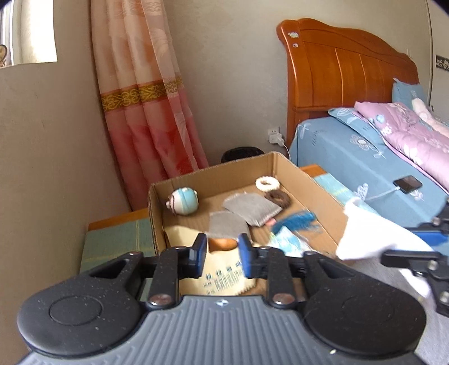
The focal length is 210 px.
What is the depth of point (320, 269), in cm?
7.7
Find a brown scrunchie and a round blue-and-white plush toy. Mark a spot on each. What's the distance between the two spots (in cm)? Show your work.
Brown scrunchie: at (278, 198), depth ~ 36.5 cm
Round blue-and-white plush toy: at (184, 201), depth ~ 34.0 cm
Gap in the image plane ~ 16.2 cm
Depth gap = 36.5 - 34.0 = 2.5 cm
Straight-line distance = sqrt(gap in the image plane**2 + depth gap**2) = sqrt(16.2**2 + 2.5**2) = 16.4 cm
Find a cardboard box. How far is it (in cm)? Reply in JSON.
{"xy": [283, 166], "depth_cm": 38.6}
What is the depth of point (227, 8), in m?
0.808
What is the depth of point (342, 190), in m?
0.401
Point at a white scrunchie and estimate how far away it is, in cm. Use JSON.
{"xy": [267, 183], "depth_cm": 41.0}
